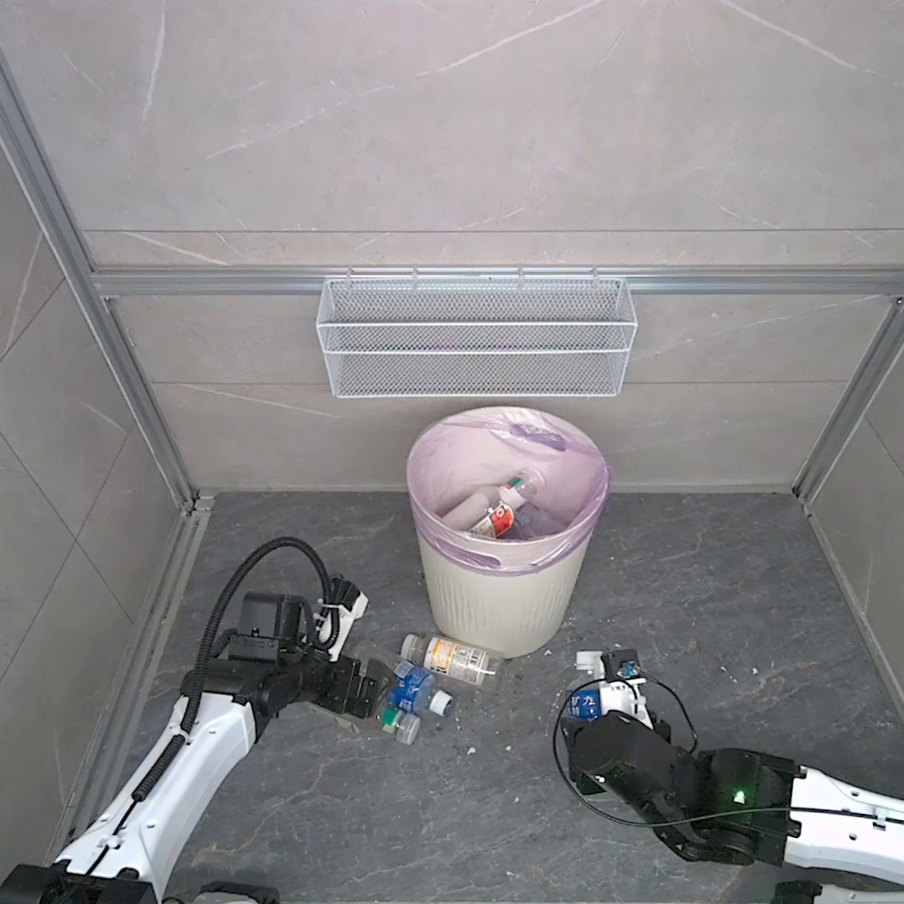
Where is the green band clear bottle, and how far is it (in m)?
(406, 728), 0.885 m
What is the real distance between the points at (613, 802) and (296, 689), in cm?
45.8
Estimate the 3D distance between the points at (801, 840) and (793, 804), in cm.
2.5
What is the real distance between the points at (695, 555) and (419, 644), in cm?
52.0
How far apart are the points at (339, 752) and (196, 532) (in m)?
0.532
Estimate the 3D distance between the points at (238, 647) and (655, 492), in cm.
84.9
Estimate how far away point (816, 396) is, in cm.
111.1
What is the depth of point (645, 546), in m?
1.153
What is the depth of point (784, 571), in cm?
111.7
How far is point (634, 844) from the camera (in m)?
0.832
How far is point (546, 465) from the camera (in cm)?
96.8
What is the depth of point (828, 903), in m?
0.638
